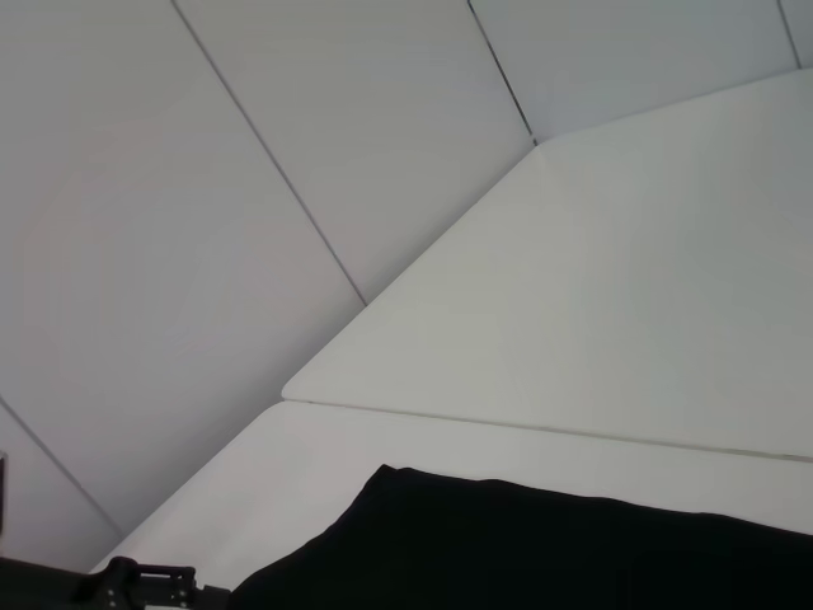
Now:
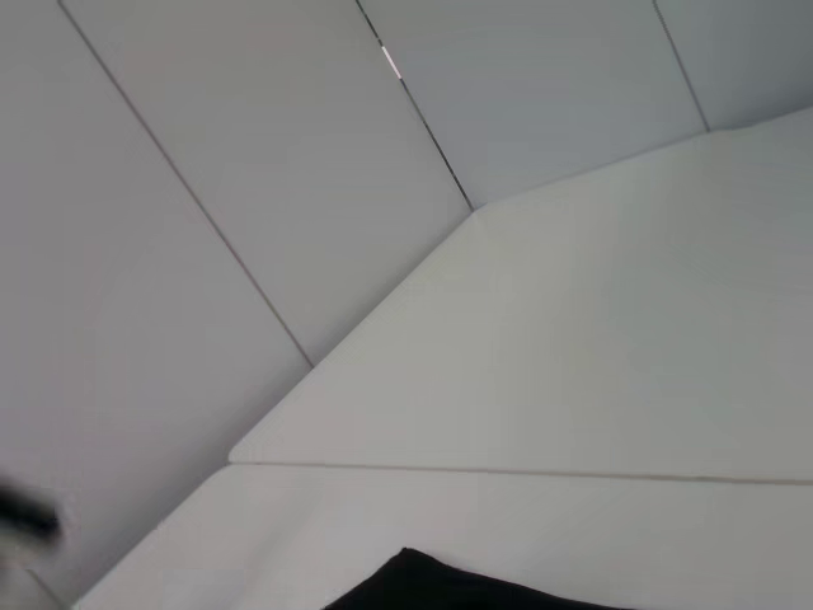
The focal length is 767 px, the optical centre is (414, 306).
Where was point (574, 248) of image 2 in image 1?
[647, 192]
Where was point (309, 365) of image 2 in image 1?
[362, 303]
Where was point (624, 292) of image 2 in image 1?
[702, 246]
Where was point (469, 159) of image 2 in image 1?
[535, 89]
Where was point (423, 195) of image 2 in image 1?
[484, 126]
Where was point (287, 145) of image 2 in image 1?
[346, 71]
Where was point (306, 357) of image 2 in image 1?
[360, 294]
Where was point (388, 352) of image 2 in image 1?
[443, 294]
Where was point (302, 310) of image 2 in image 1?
[356, 245]
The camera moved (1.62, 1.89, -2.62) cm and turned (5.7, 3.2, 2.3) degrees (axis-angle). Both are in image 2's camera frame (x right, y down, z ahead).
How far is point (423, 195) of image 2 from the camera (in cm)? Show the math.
Match in image 1: (484, 126)
Lens distortion: small
With the camera's turn undone = (484, 126) rotated by (-5.7, -3.2, -2.3) degrees = (434, 204)
Disparity in x = 434 − 423 = 11 px
Pixels from centre = 434 − 414 = 20 px
Depth = (focal length × move right − pixels from centre × move ahead) / disparity = (767 × 1.62 − 20 × (-2.62)) / 11 = (1242.54 − (-52.4)) / 11 = 1294.94 / 11 = 117.7 cm
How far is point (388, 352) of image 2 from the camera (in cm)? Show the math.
Match in image 1: (443, 294)
Lens distortion: small
With the camera's turn undone = (443, 294) rotated by (-5.7, -3.2, -2.3) degrees = (401, 370)
Disparity in y = 370 − 352 = 18 px
Pixels from centre = 370 − 306 = 64 px
Depth = (focal length × move down − pixels from centre × move ahead) / disparity = (767 × 1.89 − 64 × (-2.62)) / 18 = (1449.63 − (-167.68)) / 18 = 1617.31 / 18 = 89.9 cm
